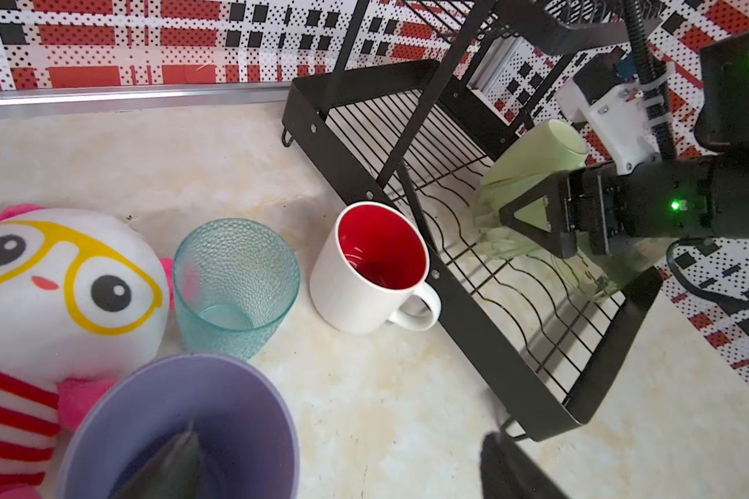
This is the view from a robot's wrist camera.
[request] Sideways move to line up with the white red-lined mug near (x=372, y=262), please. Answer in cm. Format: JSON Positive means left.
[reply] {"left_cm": -3}
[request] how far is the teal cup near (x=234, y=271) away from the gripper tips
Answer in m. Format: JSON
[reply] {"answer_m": 0.22}
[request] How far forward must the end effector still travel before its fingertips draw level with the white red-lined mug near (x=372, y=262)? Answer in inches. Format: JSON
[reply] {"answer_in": 10}
